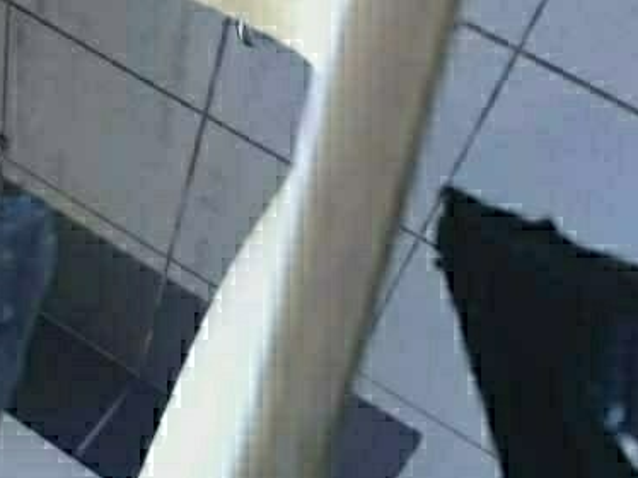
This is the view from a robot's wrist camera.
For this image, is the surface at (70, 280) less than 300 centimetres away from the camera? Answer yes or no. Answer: yes
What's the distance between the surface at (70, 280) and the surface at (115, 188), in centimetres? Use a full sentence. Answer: The 3D distance between the surface at (70, 280) and the surface at (115, 188) comes to 21.1 centimetres.
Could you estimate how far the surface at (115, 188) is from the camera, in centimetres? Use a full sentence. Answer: The z-distance from the camera to the surface at (115, 188) is 130.7 centimetres.
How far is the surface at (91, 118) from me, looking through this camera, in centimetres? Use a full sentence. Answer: Along the camera's viewing axis, the surface at (91, 118) is 124.4 centimetres out.
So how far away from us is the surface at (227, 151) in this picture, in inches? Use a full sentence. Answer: The surface at (227, 151) sits 47.2 inches from the camera.
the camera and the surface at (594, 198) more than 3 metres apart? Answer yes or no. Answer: no
